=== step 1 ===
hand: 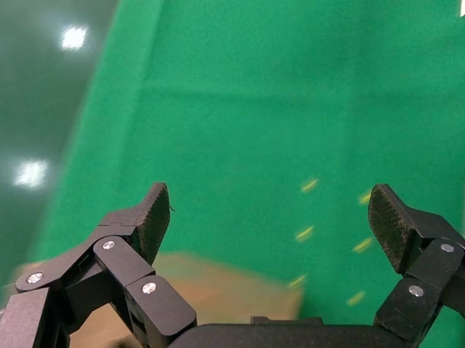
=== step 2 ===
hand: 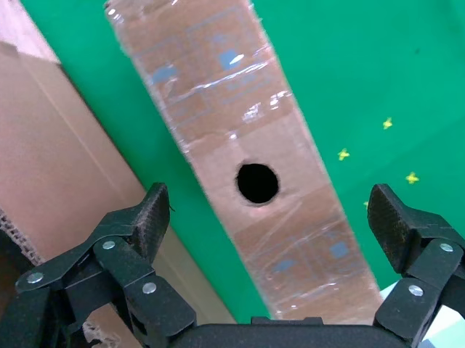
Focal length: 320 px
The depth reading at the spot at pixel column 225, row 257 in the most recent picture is 16 in.
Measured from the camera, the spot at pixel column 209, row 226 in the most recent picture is 15 in away.
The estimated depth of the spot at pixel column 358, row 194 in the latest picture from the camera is 15 in.
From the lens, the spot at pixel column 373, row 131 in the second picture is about 14 in away.
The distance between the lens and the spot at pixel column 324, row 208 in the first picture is 16 in.
